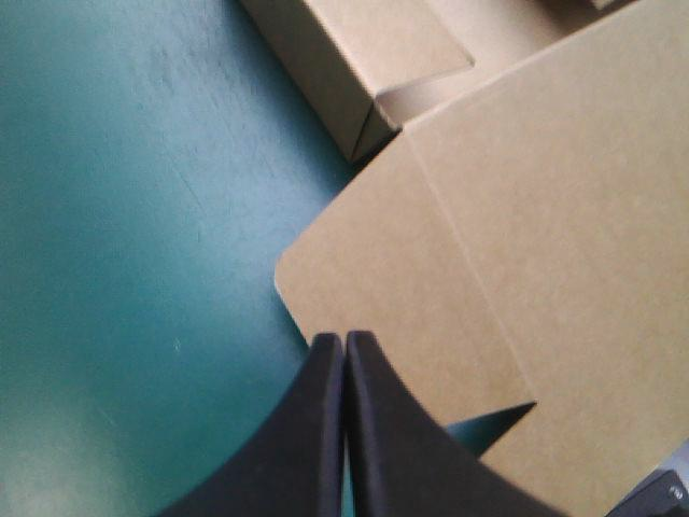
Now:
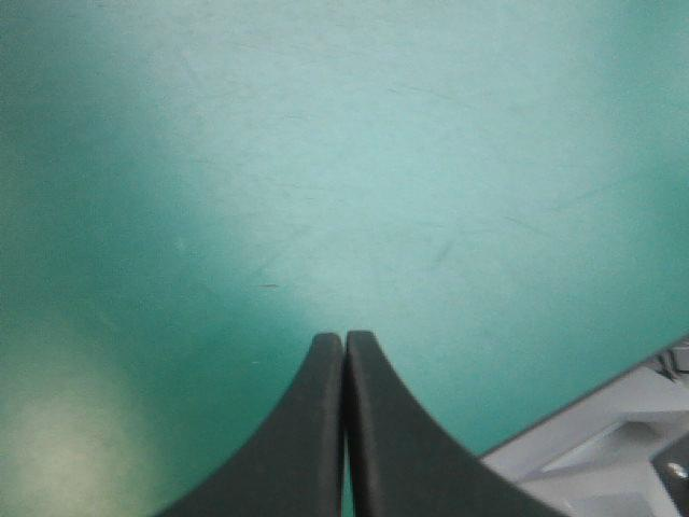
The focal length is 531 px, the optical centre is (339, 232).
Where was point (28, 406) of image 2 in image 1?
[40, 495]
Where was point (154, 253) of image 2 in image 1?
[155, 354]
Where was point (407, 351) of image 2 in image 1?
hidden
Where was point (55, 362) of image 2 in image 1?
[65, 455]
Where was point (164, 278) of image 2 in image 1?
[163, 377]
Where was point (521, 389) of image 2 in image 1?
hidden
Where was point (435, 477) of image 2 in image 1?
on the gripper
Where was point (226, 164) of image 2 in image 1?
[220, 272]
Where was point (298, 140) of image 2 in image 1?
[284, 250]
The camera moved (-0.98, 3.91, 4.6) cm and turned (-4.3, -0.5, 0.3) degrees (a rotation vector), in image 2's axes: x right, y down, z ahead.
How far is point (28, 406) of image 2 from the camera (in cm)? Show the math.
Match in image 1: (40, 495)
Lens distortion: small
With the camera's turn undone = (40, 495) rotated by (4.3, 0.5, -0.3) degrees = (57, 447)
Disparity in y = 447 - 406 = 41 px
Pixels from centre = 447 - 232 = 215 px
Depth = (focal length * move down - pixels from centre * move ahead) / disparity = (531 * 3.91 - 215 * 4.6) / 41 = (2076.21 - 989) / 41 = 1087.21 / 41 = 26.5 cm
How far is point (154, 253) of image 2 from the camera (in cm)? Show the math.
Match in image 1: (155, 354)
Lens distortion: small
With the camera's turn undone = (155, 354) rotated by (4.3, 0.5, -0.3) degrees = (163, 313)
Disparity in y = 313 - 253 = 60 px
Pixels from centre = 313 - 232 = 81 px
Depth = (focal length * move down - pixels from centre * move ahead) / disparity = (531 * 3.91 - 81 * 4.6) / 60 = (2076.21 - 372.6) / 60 = 1703.61 / 60 = 28.4 cm
